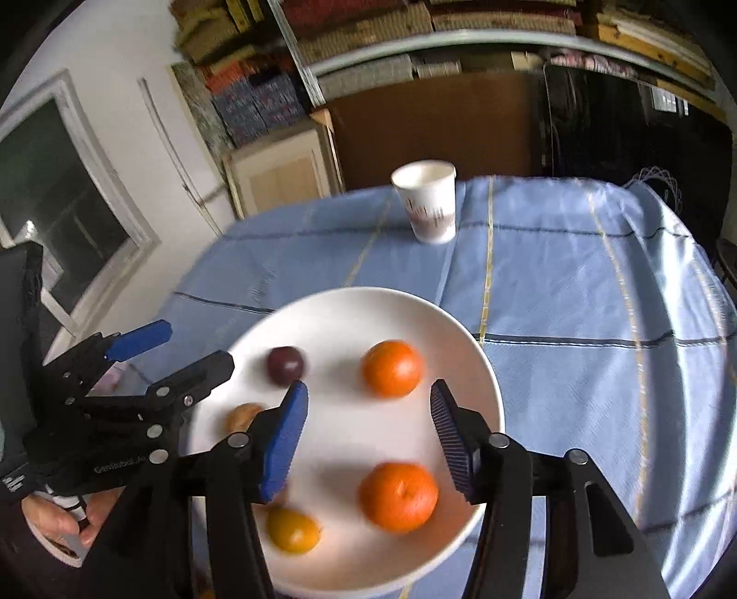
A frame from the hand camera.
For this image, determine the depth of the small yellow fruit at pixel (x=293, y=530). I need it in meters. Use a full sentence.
In camera coordinates, the small yellow fruit at pixel (x=293, y=530) has a depth of 0.132 meters.
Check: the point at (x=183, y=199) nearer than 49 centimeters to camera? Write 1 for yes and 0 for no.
0
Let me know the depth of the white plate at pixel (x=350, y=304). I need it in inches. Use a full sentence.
From the viewpoint of this photo, the white plate at pixel (x=350, y=304) is 10.5 inches away.
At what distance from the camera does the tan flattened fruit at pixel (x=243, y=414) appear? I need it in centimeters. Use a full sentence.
The tan flattened fruit at pixel (x=243, y=414) appears at a camera distance of 20.0 centimeters.
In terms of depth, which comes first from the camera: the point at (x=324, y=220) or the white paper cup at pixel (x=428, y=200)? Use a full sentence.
Of the point at (x=324, y=220) and the white paper cup at pixel (x=428, y=200), the one in front from the camera's view is the white paper cup at pixel (x=428, y=200).
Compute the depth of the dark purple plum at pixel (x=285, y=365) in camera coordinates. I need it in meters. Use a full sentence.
The dark purple plum at pixel (x=285, y=365) has a depth from the camera of 0.224 meters.
